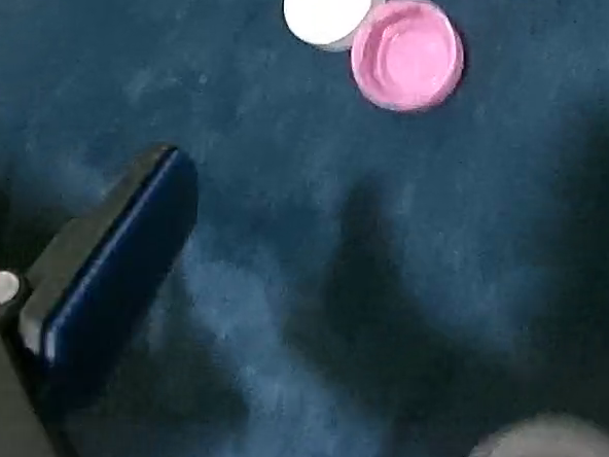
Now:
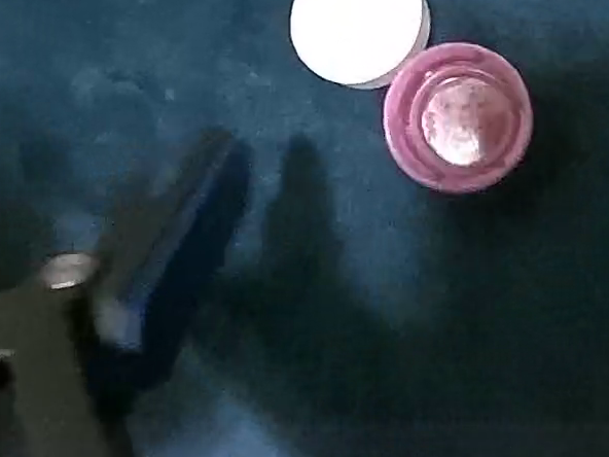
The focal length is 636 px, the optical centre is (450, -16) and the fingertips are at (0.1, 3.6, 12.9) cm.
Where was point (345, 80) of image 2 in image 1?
[323, 42]
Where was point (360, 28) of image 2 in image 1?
out of view
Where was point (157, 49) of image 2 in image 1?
[192, 50]
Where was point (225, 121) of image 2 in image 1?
[244, 91]
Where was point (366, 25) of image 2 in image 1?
out of view
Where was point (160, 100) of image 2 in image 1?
[195, 86]
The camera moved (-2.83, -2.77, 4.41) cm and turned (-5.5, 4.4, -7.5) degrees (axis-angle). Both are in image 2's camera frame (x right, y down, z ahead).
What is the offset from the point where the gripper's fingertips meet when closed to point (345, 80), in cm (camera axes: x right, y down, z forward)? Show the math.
Same point in image 1: (323, 42)
Lens distortion: small
Without the rotation = (323, 42) rotated by (5.5, -4.4, 7.5) degrees = (269, -39)
Shift in y = -39 - 80 = -119 px
Pixels from centre = -39 - (-16) = -23 px
Depth = (focal length * move down - pixels from centre * move ahead) / shift = (636 * (-2.77) - (-23) * 4.41) / (-119) = (-1761.72 - (-101.43)) / (-119) = -1660.29 / (-119) = 14.0 cm
Right of the camera = (x - centre x) * depth / focal length = (345 - 450) * 14.0 / 636 = -2.3 cm
Down from the camera = (y - centre y) * depth / focal length = (80 - (-16)) * 14.0 / 636 = 2.1 cm
From the fingertips = (right, down, depth) - fingertips = (-2.3, 2.1, 14.0) - (0.1, 3.6, 12.9) = (-2.4, -1.5, 1.1) cm
Between the fingers? maybe
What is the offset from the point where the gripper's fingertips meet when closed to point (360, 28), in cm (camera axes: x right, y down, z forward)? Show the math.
Same point in image 1: out of view, so can't triangulate
Depth ≈ 13.7 cm
Right of the camera = (x - centre x) * depth / focal length = (360 - 450) * 13.7 / 636 = -1.9 cm
Down from the camera = (y - centre y) * depth / focal length = (28 - (-16)) * 13.7 / 636 = 0.9 cm
From the fingertips = (right, down, depth) - fingertips = (-1.9, 0.9, 13.7) - (0.1, 3.6, 12.9) = (-2.0, -2.7, 0.8) cm
Between the fingers? no
